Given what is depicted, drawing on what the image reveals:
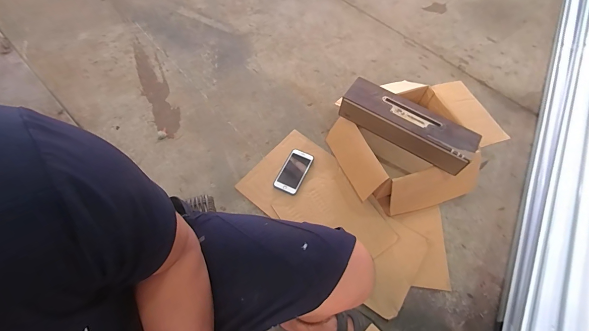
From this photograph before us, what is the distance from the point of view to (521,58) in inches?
51.63

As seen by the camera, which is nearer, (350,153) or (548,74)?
(350,153)

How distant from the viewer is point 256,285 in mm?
355

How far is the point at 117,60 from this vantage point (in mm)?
1188

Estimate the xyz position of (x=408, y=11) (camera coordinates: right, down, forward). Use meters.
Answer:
(0.562, -0.760, 1.419)

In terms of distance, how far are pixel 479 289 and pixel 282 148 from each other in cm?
71.0

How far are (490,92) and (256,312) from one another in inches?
50.76

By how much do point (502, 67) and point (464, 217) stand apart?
2.643ft

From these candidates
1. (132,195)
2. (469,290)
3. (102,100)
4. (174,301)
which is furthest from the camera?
(102,100)

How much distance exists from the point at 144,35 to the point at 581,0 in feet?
6.747

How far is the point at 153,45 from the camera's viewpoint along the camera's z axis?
4.057ft

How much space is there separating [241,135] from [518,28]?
4.838 ft

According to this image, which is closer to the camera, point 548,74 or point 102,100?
point 102,100

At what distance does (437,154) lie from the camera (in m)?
0.782

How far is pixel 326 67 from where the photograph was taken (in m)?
1.190

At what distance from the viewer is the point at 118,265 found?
235 millimetres

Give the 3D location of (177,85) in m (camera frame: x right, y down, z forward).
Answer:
(-0.457, -0.313, 1.128)

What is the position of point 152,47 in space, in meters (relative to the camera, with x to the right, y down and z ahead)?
(-0.606, -0.502, 1.229)

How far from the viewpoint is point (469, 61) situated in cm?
126.8

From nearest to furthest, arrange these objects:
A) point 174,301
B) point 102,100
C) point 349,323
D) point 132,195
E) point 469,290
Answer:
point 132,195, point 174,301, point 349,323, point 469,290, point 102,100

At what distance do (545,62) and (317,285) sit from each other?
1635mm

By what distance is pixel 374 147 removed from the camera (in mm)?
1012

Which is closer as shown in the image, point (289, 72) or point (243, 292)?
point (243, 292)
